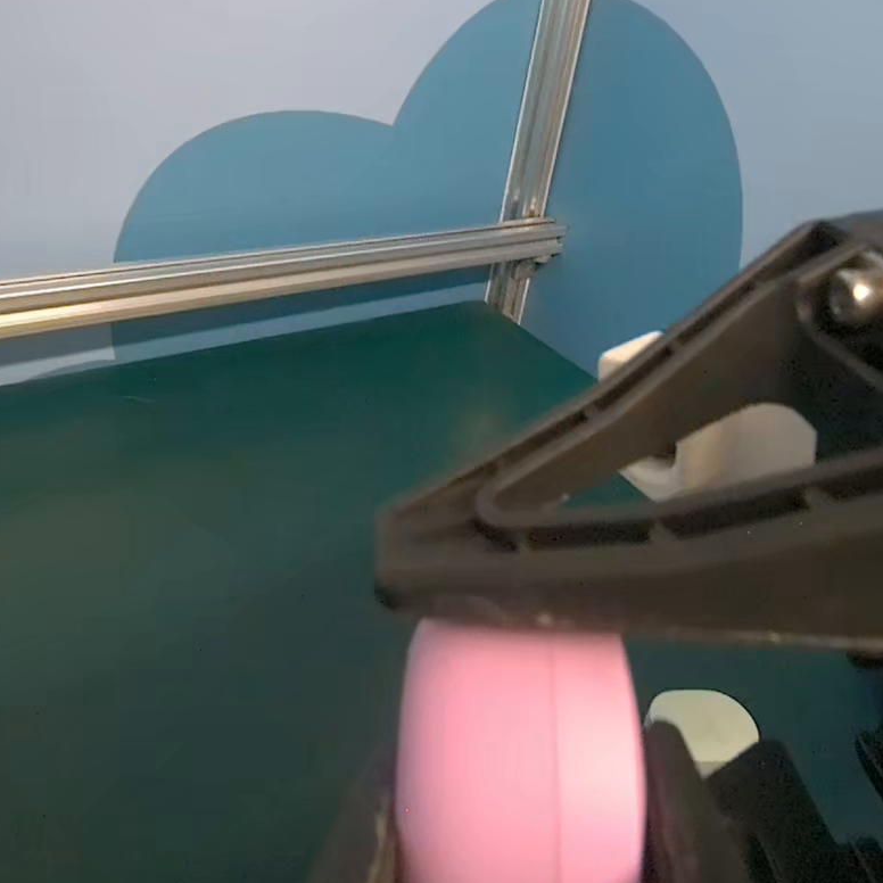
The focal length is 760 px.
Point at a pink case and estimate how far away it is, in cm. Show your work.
Position in the image: (523, 787)
Edge pixels: (396, 781), (644, 781)
Span in pixels = 644 - 396 = 248 px
Real span ~ 2.6 cm
Distance = focal length * real span / span in pixels = 760 * 2.6 / 248 = 8.0 cm
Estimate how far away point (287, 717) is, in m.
0.382
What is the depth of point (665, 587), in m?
0.087
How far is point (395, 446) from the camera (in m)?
0.588
